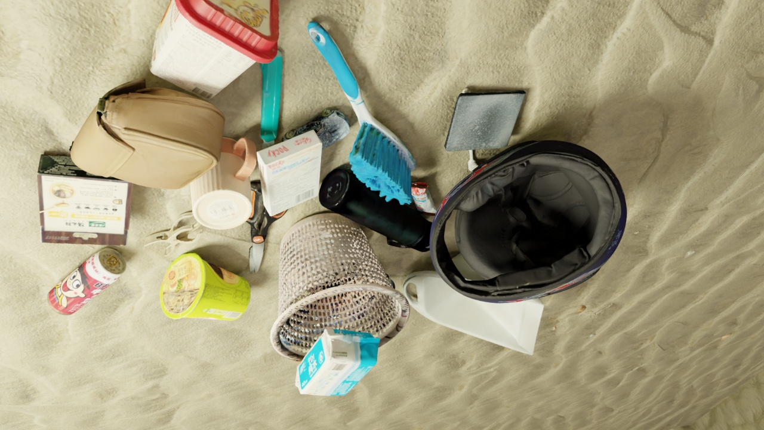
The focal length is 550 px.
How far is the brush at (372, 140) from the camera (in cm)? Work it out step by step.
Edges: (307, 28), (411, 180)
True size across the line of sight ≈ 26.1 cm
Apparent size = √((411 - 307)² + (180 - 28)²) = 184 px
Depth = focal length × true size / apparent size = 550 × 26.1 / 184 = 78.0 cm
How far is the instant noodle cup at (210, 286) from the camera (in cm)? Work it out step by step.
Edges: (160, 288), (250, 288)
True size across the line of sight ≈ 15.7 cm
Apparent size = 250 - 160 = 90 px
Depth = focal length × true size / apparent size = 550 × 15.7 / 90 = 95.9 cm
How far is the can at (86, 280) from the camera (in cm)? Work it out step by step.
Edges: (53, 308), (121, 254)
True size across the line of sight ≈ 14.1 cm
Apparent size = √((121 - 53)² + (308 - 254)²) = 87 px
Depth = focal length × true size / apparent size = 550 × 14.1 / 87 = 89.1 cm
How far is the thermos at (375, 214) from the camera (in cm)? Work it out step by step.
Edges: (322, 181), (429, 242)
True size across the line of sight ≈ 21.1 cm
Apparent size = √((429 - 322)² + (242 - 181)²) = 123 px
Depth = focal length × true size / apparent size = 550 × 21.1 / 123 = 94.3 cm
